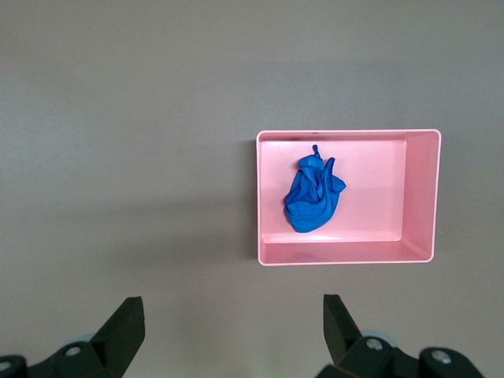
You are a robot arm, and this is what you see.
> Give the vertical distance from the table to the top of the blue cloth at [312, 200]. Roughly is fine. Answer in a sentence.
It reaches 4 cm.
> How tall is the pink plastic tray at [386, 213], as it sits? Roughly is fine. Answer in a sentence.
Its top is 7 cm up.
